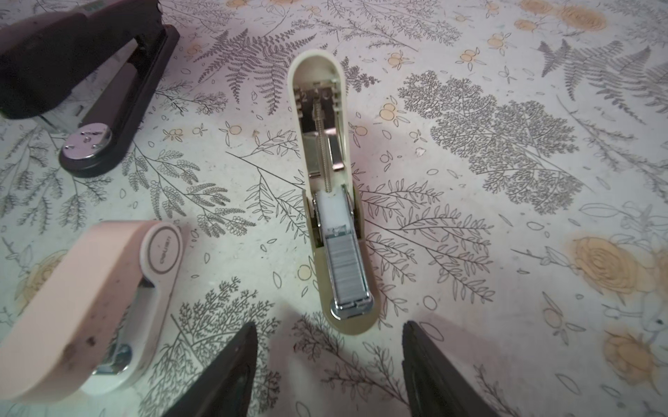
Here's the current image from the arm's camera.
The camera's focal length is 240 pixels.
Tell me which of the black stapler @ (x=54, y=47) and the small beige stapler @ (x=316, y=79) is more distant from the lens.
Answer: the black stapler
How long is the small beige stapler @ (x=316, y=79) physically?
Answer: 4.2 in
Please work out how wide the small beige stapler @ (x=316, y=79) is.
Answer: 1.0 in
